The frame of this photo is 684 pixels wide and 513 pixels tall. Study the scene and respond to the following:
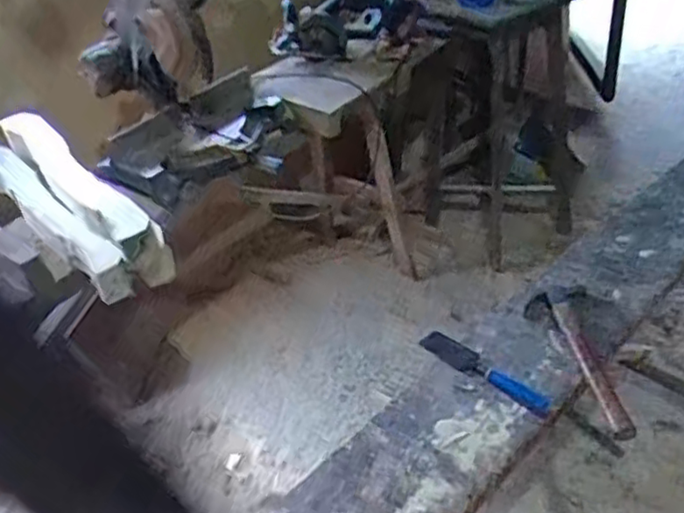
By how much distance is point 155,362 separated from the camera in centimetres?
199.9

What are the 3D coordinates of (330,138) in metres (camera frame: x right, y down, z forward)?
(-0.031, -0.319, 1.812)

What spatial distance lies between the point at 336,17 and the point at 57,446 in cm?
146.6

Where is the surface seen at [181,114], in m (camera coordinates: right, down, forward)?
(-0.382, -0.339, 1.604)

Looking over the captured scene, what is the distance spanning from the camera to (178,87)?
1539 mm

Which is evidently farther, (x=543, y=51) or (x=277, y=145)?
(x=543, y=51)

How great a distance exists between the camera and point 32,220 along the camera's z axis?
56.39 inches

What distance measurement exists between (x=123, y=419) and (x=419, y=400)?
3.890 ft

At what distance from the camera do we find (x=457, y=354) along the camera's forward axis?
1165mm

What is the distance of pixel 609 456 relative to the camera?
5.798 ft

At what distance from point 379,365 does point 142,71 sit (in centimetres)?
107.0

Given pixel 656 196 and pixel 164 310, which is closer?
pixel 656 196

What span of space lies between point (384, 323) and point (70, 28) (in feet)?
4.086

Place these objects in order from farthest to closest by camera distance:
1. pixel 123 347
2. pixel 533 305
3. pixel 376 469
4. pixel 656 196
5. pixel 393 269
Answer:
1. pixel 393 269
2. pixel 123 347
3. pixel 656 196
4. pixel 533 305
5. pixel 376 469

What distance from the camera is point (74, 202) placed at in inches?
51.36

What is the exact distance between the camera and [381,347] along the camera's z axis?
208.1cm

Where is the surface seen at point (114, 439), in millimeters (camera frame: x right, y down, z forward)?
(-660, 530, 1949)

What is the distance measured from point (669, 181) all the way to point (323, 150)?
0.881 metres

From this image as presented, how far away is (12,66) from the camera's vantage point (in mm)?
1904

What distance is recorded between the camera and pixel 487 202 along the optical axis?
2.761 meters

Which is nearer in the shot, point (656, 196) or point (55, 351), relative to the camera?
point (656, 196)

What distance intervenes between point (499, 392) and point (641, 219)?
604 mm

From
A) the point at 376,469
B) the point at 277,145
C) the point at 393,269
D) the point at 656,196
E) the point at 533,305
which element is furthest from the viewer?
the point at 393,269
